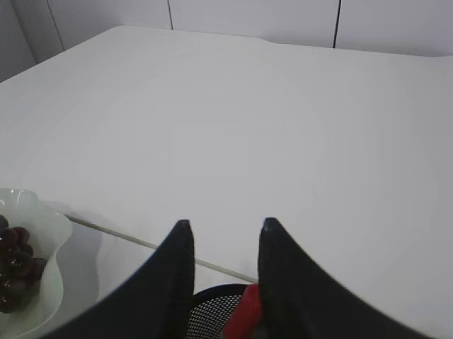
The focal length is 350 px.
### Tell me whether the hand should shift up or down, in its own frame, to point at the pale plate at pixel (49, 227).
down

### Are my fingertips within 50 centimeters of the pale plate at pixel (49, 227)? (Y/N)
Y

